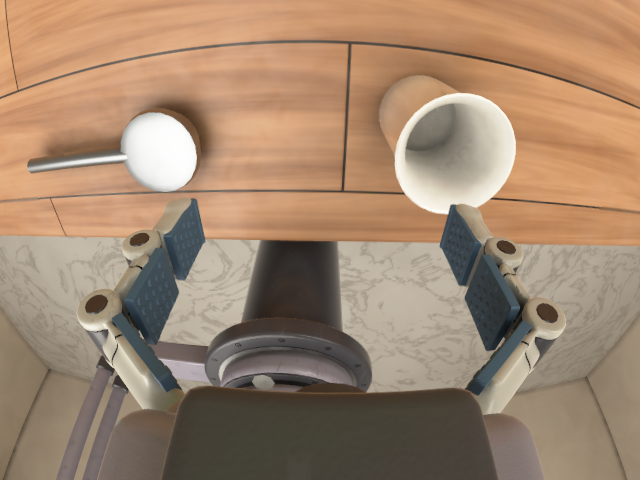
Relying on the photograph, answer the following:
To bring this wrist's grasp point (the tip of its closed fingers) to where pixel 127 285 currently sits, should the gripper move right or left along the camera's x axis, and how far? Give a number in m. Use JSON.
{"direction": "left", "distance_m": 0.062}

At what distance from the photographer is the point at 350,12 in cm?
20.4

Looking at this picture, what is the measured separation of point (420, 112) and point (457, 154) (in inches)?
3.51

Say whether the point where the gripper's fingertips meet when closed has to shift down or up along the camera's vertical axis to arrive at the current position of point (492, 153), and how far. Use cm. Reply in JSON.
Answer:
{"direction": "up", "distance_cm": 4.8}

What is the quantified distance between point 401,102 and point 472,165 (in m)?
0.066

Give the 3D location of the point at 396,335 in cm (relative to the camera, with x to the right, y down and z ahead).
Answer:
(41.1, 51.3, 170.5)

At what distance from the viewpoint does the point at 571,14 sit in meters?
0.181

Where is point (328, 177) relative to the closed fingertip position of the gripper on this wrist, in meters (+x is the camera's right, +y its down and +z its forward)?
(0.006, -0.047, 0.148)

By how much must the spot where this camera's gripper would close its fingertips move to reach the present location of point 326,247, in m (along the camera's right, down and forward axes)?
(0.007, 0.018, 0.281)

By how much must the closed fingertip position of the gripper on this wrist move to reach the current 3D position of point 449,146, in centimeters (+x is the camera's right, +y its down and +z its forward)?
(10.4, -6.8, 11.0)

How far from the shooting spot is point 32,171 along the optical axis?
0.804 feet

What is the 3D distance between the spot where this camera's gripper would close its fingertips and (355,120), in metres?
0.149

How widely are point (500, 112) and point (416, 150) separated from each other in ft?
0.361

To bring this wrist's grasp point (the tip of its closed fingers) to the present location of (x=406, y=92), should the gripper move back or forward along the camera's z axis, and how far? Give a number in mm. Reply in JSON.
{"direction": "forward", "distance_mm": 67}

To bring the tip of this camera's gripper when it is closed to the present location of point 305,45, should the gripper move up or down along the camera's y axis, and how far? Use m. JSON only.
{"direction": "up", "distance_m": 0.137}

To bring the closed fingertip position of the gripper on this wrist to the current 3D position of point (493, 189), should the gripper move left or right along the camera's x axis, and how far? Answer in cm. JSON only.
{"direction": "right", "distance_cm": 10.9}

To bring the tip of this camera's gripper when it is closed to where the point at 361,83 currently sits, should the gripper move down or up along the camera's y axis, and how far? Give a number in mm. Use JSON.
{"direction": "up", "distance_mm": 113}

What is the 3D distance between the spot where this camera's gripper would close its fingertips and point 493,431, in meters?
0.108

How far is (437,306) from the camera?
5.147 ft

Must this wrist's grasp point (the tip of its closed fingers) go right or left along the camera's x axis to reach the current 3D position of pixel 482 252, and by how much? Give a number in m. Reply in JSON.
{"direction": "right", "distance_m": 0.058}
